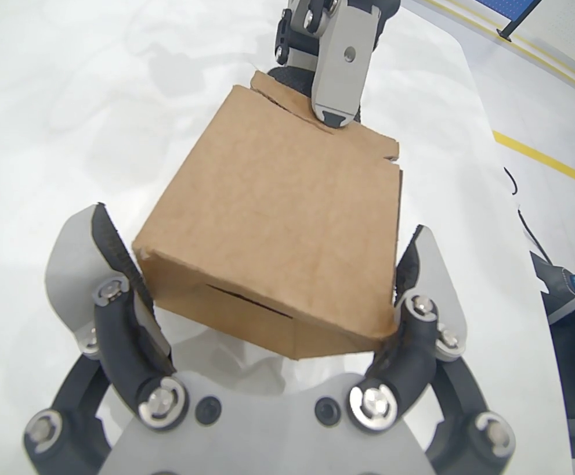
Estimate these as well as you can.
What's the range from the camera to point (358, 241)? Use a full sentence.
The distance from the camera to point (358, 241) is 0.098 m.

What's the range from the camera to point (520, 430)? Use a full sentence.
The distance from the camera to point (520, 430) is 0.187 m.

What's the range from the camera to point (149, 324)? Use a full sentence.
The distance from the camera to point (149, 324) is 0.082 m.

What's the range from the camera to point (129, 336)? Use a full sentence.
The distance from the camera to point (129, 336) is 0.070 m.

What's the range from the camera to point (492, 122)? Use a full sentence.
The distance from the camera to point (492, 122) is 1.616 m.

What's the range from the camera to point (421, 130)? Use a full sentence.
The distance from the camera to point (421, 130) is 0.294 m.

